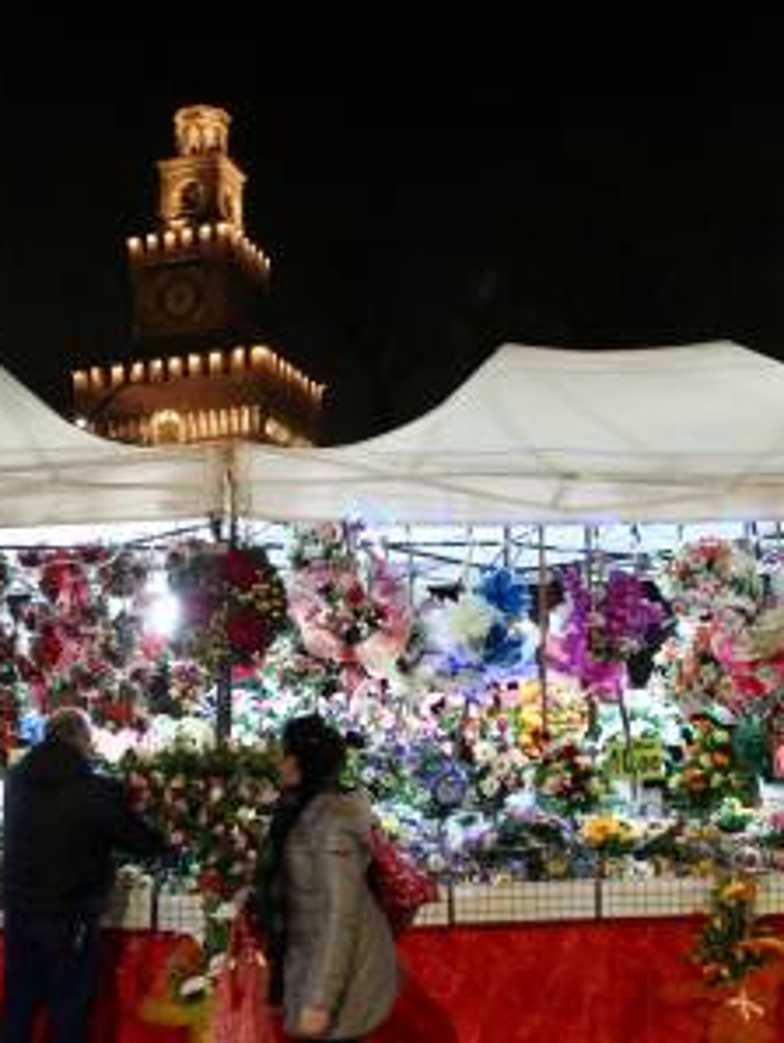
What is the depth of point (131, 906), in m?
5.133
